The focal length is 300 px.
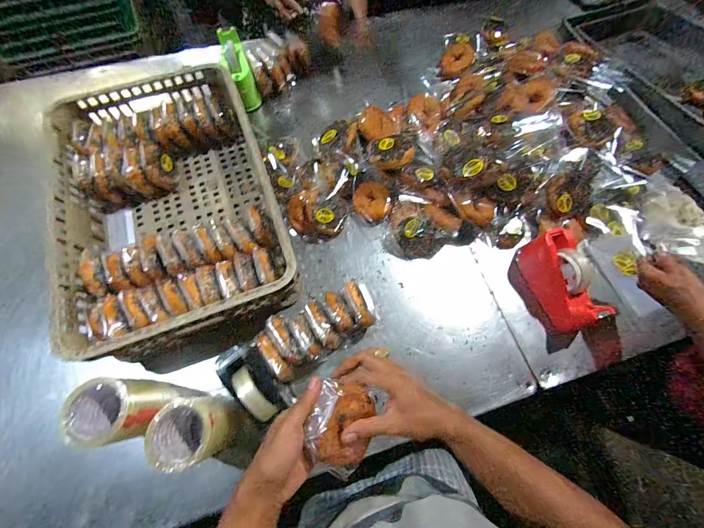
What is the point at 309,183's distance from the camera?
2.360 ft

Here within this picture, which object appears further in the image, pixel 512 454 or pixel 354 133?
pixel 354 133

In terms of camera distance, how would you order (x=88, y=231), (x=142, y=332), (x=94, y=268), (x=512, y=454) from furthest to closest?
(x=88, y=231) → (x=94, y=268) → (x=142, y=332) → (x=512, y=454)

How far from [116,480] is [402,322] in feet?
2.048

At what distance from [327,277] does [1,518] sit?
709 millimetres

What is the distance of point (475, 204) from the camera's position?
676 millimetres

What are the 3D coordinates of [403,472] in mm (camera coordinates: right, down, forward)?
(107, 431, 623)

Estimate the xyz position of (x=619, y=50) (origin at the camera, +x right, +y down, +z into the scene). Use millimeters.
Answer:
(951, -758, 1069)

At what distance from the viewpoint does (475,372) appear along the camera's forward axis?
62.3 centimetres

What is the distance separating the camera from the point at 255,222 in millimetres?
623

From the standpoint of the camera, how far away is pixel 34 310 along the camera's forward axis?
657 millimetres

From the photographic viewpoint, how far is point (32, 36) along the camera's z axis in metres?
1.286

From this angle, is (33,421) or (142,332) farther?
(33,421)

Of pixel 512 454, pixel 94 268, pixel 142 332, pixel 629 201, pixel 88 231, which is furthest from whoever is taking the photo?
pixel 629 201

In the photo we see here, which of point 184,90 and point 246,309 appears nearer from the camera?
point 246,309

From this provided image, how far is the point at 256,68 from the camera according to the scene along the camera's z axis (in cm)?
80.0

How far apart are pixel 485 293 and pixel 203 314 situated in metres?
0.594

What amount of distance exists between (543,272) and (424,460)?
47.4cm

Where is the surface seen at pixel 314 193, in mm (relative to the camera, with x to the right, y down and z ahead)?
(-87, -163, 695)

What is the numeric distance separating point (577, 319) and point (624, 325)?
0.157m

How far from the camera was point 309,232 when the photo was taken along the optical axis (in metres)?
0.700

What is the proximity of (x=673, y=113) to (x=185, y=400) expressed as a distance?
1.266 meters

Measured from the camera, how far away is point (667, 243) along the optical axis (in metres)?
0.744
